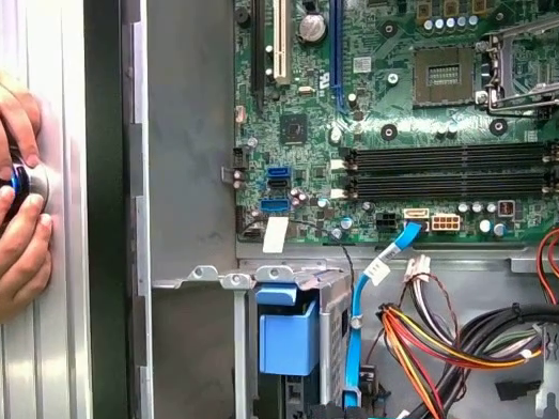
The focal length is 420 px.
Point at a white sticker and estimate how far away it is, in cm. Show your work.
Location: (278, 223)
Edge pixels: (272, 253), (279, 217)
Apparent span = √((279 − 272)² + (253 − 217)²) = 37 px
Real span ≈ 2.4 cm
Depth = focal length × real span / apparent span = 420 × 2.4 / 37 = 27.2 cm
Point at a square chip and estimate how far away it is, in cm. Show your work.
Location: (444, 71)
Edge pixels: (415, 76), (472, 76)
Apparent span = 472 − 415 = 57 px
Real span ≈ 3.9 cm
Depth = focal length × real span / apparent span = 420 × 3.9 / 57 = 28.7 cm
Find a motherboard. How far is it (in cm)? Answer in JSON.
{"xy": [387, 113], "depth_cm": 30.7}
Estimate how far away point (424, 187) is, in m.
0.30
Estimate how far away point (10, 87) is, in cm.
37.1
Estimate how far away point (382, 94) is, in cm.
30.7
